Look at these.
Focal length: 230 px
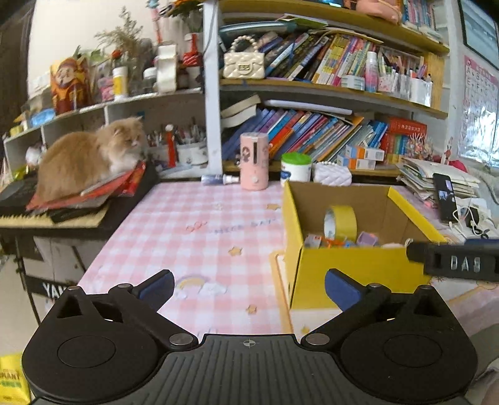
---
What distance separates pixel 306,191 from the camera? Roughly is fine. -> 446 millimetres
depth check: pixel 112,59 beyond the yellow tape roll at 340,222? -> yep
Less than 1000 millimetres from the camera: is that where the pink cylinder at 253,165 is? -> yep
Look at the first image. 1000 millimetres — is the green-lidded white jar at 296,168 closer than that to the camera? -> yep
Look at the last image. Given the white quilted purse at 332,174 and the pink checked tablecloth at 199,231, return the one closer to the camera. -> the pink checked tablecloth
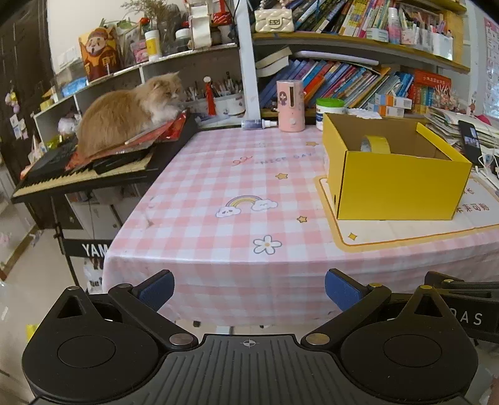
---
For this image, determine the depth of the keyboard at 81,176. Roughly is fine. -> 610 millimetres
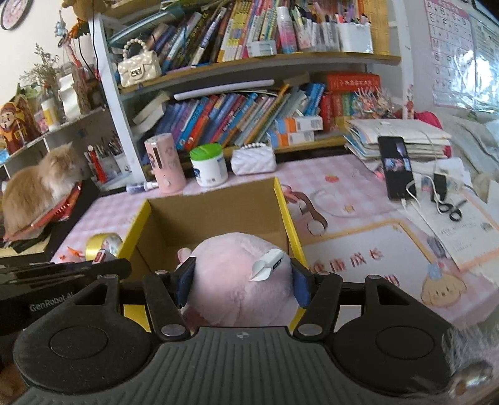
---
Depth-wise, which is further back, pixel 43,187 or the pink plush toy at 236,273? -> pixel 43,187
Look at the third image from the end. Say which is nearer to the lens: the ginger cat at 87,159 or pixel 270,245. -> pixel 270,245
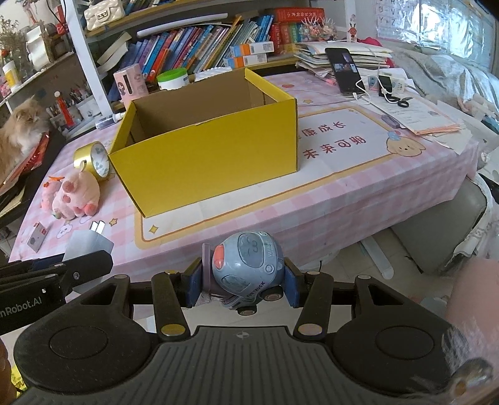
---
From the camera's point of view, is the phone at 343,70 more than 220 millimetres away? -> yep
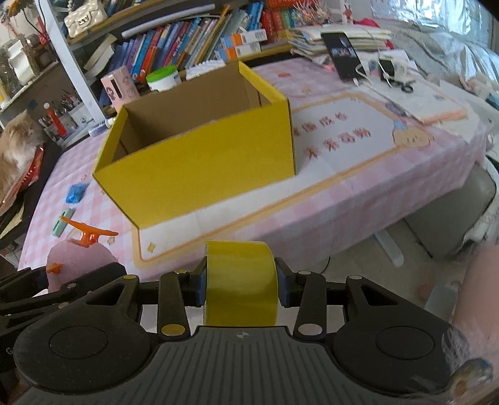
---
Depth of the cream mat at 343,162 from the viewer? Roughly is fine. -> 320 millimetres
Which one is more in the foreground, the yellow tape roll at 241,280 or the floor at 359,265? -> the yellow tape roll
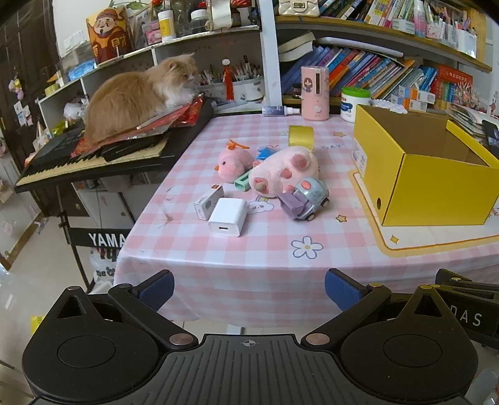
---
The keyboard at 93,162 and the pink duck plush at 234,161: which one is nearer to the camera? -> the pink duck plush
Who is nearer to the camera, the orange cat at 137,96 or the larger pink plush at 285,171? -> the larger pink plush
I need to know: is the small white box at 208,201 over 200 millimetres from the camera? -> yep
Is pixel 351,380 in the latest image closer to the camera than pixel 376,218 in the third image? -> yep
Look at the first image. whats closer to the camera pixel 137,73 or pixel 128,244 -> pixel 128,244
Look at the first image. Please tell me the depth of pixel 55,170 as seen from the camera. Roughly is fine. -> 496 millimetres
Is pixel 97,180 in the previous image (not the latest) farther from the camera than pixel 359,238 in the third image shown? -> nope
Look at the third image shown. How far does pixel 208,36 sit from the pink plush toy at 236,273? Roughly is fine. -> 714 millimetres
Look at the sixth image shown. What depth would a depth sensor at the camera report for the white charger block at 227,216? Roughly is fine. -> 309 millimetres
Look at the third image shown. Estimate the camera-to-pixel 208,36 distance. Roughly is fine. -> 561 millimetres
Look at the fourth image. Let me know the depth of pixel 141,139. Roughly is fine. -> 401 millimetres
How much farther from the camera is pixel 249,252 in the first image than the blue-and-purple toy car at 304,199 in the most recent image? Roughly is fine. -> 134 millimetres
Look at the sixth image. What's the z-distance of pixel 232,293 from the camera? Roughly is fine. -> 313 millimetres
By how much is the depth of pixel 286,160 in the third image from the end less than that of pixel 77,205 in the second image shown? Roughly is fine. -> 824 millimetres
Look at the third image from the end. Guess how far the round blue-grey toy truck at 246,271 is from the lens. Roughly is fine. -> 113 millimetres
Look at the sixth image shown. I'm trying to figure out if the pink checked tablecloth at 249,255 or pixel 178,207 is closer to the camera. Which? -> the pink checked tablecloth at 249,255
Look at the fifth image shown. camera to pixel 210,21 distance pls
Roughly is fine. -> 586 millimetres
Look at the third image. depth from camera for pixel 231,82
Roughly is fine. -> 683 millimetres
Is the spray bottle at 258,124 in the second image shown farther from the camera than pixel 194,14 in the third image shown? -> yep
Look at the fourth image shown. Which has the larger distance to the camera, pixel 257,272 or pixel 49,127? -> pixel 49,127
